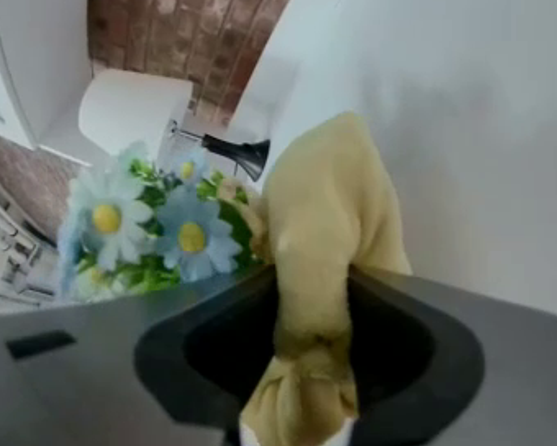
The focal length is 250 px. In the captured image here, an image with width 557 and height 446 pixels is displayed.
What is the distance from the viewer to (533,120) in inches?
3.19

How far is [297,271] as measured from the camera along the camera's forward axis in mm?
106

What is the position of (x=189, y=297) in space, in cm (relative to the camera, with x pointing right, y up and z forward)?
(-2.9, -2.5, 8.4)

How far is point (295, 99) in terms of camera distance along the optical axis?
416 millimetres

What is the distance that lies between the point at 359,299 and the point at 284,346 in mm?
42

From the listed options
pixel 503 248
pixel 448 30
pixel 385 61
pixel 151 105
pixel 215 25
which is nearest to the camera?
pixel 503 248

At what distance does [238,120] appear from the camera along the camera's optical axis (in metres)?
0.628

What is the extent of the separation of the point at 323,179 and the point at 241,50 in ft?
1.889

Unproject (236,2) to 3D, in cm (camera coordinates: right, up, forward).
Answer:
(-10.9, 46.3, 39.6)

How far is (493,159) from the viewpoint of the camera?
0.104 m

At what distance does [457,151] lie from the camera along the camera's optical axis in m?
0.126

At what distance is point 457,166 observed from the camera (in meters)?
0.126

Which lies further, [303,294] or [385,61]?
[385,61]

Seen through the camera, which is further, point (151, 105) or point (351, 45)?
point (151, 105)

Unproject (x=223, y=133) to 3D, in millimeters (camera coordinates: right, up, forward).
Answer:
(-162, 246, 670)

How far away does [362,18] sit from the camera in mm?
238

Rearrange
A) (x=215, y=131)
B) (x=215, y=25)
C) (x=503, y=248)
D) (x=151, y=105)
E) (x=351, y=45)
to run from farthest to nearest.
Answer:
(x=215, y=131), (x=215, y=25), (x=151, y=105), (x=351, y=45), (x=503, y=248)

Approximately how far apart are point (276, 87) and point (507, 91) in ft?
1.672

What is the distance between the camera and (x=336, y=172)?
0.110 meters

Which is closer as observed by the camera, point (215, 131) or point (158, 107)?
point (158, 107)

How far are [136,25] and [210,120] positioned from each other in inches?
14.22

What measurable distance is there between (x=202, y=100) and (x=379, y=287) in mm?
751

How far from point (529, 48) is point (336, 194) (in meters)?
0.144
